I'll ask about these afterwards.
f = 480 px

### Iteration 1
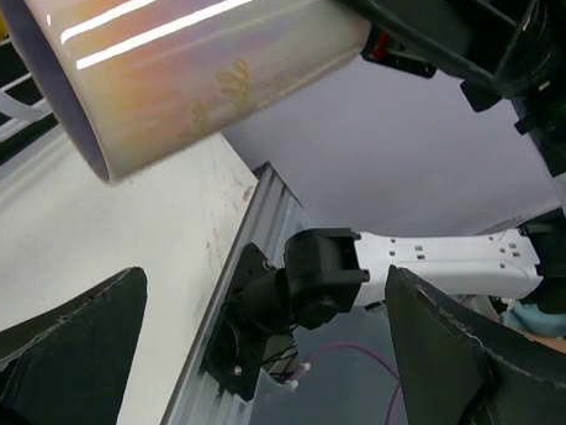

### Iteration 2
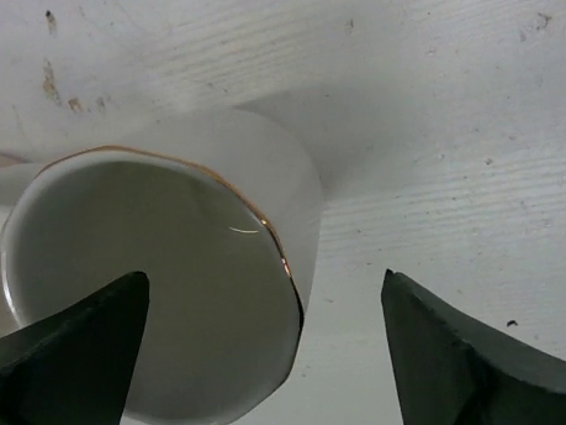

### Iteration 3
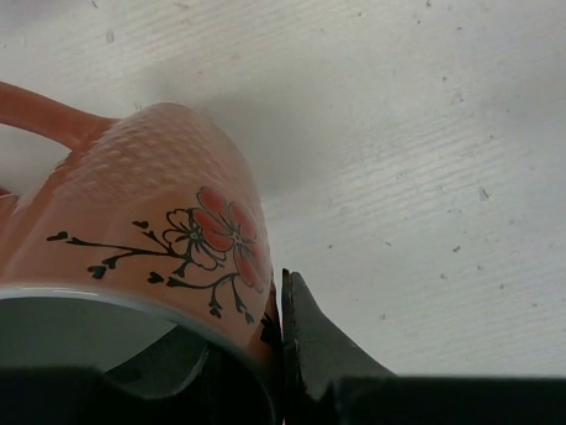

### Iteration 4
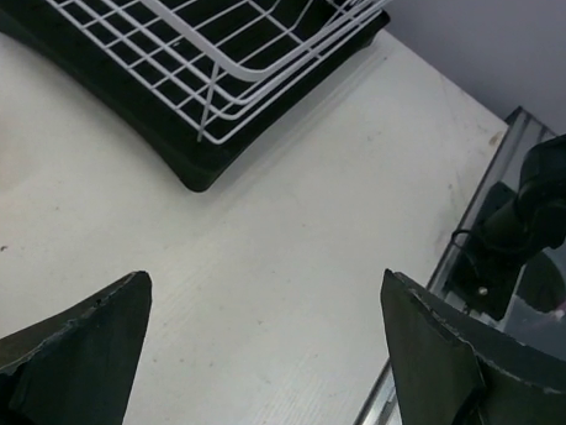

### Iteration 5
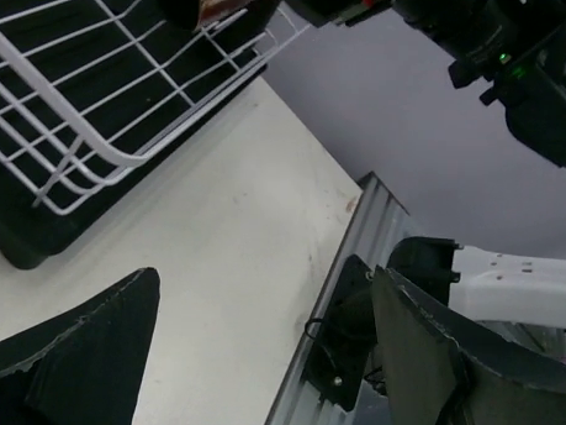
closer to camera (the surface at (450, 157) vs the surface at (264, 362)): The surface at (264, 362).
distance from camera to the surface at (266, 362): 18.3 inches.
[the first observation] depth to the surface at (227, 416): 18.1 inches.
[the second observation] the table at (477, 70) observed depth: 7.7 inches.
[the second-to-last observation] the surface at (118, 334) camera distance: 4.9 inches.
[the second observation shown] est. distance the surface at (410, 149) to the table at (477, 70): 1.6 inches.
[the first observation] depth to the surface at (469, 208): 30.7 inches.
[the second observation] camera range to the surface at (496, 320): 9.1 inches.
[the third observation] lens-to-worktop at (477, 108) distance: 8.3 inches.
